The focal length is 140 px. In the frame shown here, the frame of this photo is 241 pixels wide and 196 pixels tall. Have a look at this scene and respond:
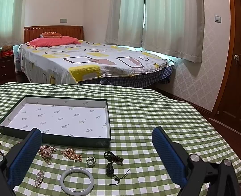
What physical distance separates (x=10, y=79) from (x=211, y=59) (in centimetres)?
297.8

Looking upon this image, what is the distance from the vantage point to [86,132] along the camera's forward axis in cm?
37.7

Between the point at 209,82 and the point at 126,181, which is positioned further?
the point at 209,82

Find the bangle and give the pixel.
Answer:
(77, 183)

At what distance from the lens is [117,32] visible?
212.9cm

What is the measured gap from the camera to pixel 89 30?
2.68 meters

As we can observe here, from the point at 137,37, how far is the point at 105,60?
1.08m

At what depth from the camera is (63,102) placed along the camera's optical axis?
1.584ft

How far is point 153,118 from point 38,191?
428 mm

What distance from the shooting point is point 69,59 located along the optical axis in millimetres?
946

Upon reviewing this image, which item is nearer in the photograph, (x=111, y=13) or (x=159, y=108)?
(x=159, y=108)

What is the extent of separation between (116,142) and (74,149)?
11.4 cm

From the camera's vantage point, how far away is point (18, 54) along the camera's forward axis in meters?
1.80

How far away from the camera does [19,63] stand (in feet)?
6.05

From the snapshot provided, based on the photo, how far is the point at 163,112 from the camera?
0.55m

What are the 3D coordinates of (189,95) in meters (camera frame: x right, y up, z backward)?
(0.939, 0.027, -1.673)

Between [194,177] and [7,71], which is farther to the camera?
[7,71]

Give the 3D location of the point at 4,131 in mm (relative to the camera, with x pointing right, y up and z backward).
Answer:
(-323, -104, -277)
